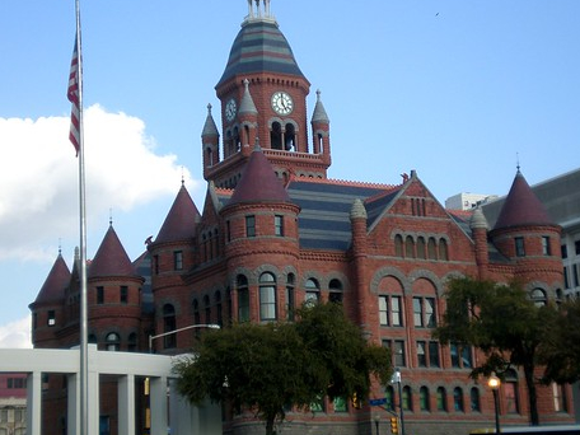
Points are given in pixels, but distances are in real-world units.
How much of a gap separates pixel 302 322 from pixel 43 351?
54.4ft

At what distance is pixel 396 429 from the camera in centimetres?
7040

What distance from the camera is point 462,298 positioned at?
241 ft

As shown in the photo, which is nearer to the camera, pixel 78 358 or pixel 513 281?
pixel 78 358

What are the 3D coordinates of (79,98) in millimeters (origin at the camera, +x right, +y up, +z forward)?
(-6899, 3896, 39428)

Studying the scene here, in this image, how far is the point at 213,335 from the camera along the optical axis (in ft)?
214

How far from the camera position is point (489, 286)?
2875 inches

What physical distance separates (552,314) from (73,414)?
28.6 metres

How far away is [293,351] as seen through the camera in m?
65.0

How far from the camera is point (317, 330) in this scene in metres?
66.5

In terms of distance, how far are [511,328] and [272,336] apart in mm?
14588

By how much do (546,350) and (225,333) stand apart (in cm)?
1785

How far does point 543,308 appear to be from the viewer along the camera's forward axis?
2828 inches

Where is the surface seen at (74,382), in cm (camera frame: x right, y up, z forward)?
(-1008, -769, 5658)

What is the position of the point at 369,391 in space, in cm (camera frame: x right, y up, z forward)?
(456, -996, 6964)

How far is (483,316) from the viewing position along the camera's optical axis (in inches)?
2845

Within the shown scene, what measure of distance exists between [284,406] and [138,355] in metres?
10.3

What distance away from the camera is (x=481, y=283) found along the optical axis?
73399mm

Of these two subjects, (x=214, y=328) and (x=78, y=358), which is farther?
(x=214, y=328)

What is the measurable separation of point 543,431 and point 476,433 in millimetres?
6724
